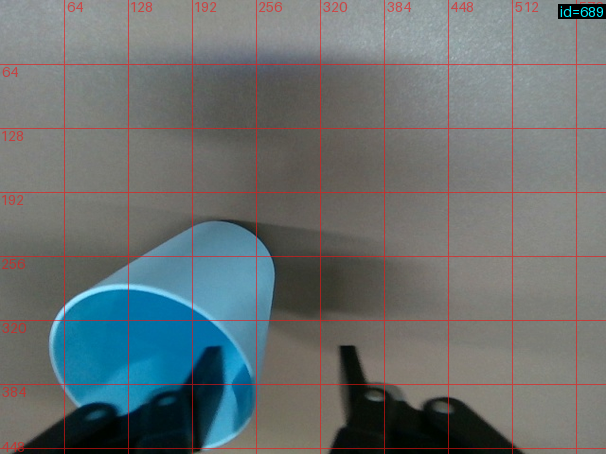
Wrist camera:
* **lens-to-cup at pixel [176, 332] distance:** 8 inches
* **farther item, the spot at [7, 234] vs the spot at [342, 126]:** the spot at [7, 234]
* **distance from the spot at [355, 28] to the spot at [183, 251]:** 5 inches
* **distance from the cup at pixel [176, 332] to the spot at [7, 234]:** 5 inches
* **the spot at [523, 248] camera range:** 7 inches
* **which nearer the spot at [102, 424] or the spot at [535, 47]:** the spot at [102, 424]
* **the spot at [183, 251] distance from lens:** 6 inches
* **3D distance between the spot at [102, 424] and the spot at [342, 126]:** 6 inches
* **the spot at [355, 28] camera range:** 6 inches
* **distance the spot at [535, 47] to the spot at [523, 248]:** 4 inches
